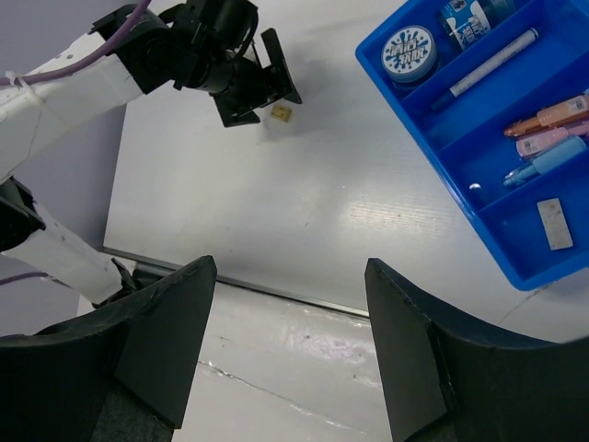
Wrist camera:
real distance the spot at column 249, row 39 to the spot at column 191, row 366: 42.2 cm
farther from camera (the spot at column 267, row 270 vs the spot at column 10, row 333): the spot at column 10, row 333
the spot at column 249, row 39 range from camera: 44.2 cm
